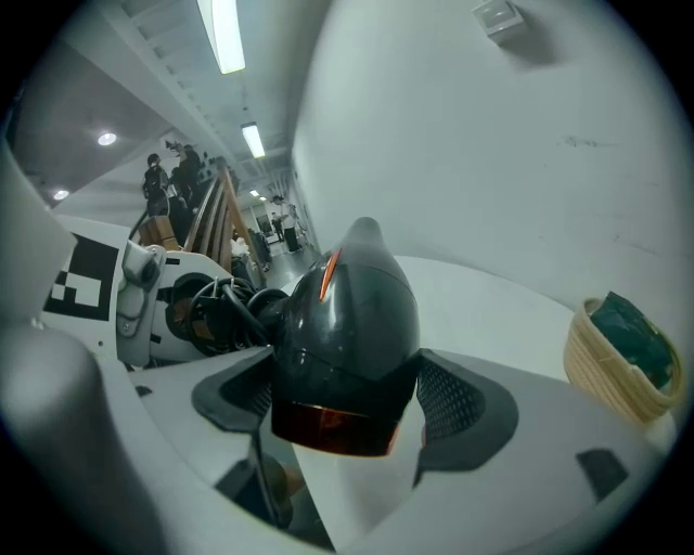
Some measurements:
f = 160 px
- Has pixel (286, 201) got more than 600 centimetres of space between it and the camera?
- No.
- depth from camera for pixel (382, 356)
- 8.5 centimetres.
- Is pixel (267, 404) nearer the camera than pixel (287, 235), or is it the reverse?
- Pixel (267, 404).
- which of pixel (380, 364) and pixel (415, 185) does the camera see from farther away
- Pixel (415, 185).
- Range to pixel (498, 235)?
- 31.1 centimetres.
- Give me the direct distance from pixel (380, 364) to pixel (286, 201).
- 391.1 centimetres.
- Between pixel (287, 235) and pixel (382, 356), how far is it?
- 374.3 centimetres.
